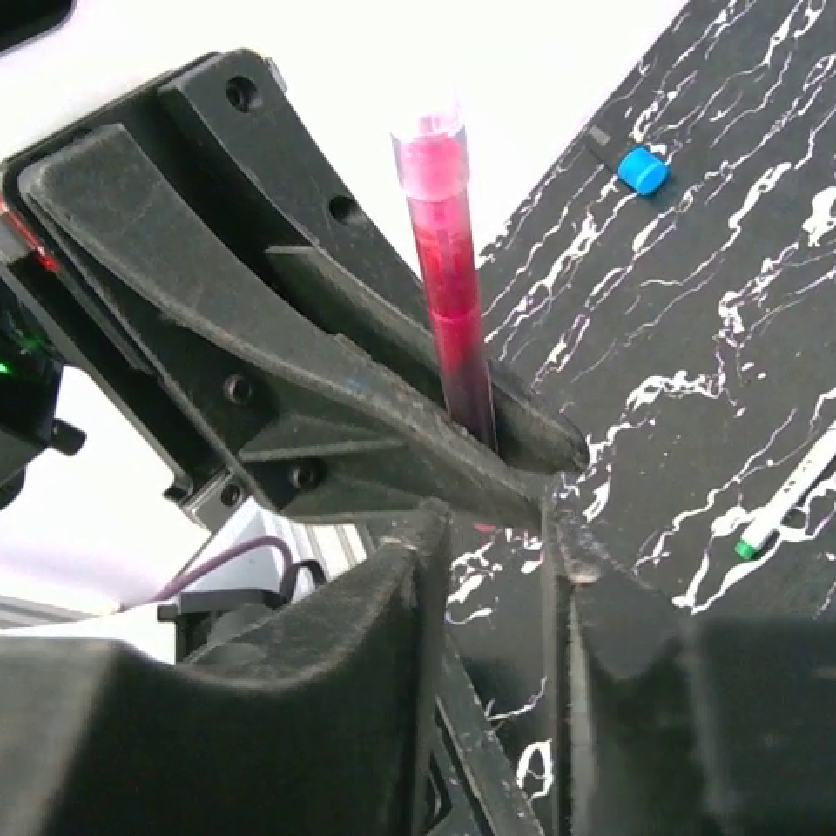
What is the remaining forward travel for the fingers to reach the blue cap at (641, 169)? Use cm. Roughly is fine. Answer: About 40 cm
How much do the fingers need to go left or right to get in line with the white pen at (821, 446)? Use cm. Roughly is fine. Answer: 15 cm to the right
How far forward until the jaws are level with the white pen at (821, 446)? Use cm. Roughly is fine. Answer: About 15 cm
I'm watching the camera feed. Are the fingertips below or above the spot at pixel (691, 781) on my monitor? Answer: Above
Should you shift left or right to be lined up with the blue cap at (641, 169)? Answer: Right
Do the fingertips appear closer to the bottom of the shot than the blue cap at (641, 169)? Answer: Yes
